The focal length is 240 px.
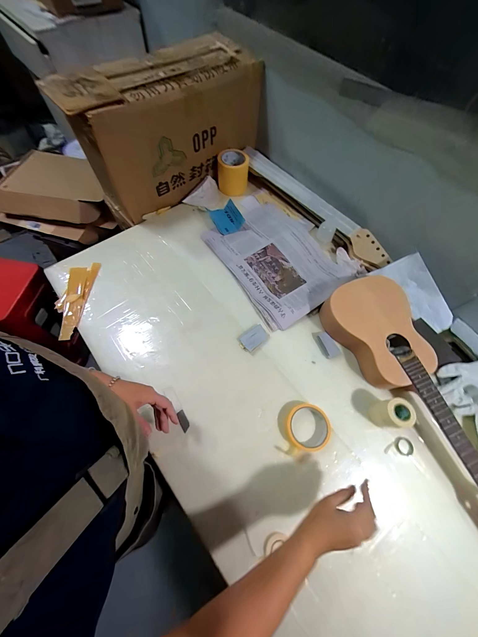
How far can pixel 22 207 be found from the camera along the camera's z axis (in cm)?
91.6

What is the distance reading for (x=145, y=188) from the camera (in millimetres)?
723

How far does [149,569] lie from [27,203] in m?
1.358

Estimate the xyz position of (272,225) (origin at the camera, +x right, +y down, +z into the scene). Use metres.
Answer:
(0.113, -0.310, 0.788)

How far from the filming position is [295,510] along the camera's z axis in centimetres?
45.9

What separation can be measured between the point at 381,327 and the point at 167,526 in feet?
3.178

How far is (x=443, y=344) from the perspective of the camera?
1.995 ft

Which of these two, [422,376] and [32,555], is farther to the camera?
[422,376]

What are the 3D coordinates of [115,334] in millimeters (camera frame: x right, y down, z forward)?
(-314, 40, 601)

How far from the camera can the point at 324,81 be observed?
2.964 feet

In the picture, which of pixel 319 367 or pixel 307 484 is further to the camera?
pixel 319 367

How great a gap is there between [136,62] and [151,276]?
58.4 centimetres

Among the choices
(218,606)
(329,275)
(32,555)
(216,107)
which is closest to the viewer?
(32,555)

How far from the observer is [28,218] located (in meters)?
0.925

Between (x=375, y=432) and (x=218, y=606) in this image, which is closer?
(x=218, y=606)

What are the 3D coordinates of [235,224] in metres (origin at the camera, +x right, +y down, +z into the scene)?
(-0.012, -0.301, 0.759)

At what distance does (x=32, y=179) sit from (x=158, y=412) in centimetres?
154.3

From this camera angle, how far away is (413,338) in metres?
0.550

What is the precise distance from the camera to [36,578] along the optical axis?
14.8 centimetres

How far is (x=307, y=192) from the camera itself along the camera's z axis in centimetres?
76.6

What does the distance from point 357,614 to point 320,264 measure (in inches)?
28.94

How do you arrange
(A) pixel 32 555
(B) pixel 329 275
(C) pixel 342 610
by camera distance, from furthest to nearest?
(B) pixel 329 275 > (C) pixel 342 610 > (A) pixel 32 555
